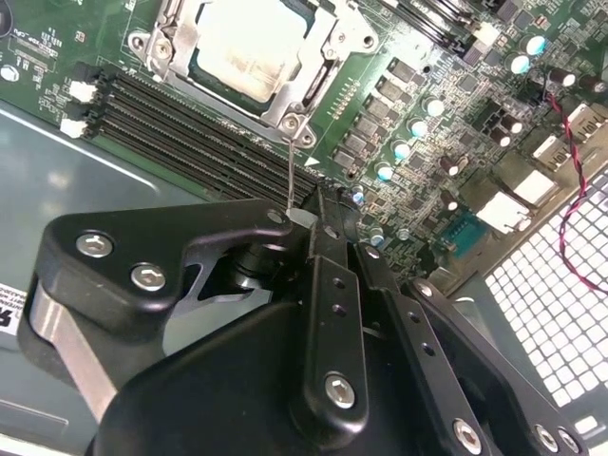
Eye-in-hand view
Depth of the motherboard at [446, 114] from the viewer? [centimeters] 19.3 cm
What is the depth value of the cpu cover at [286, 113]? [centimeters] 19.0 cm
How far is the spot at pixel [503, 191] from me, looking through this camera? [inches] 7.4 in
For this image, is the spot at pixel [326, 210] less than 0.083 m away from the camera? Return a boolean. False
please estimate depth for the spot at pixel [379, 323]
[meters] 0.095 m
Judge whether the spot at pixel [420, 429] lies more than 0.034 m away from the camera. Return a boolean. True
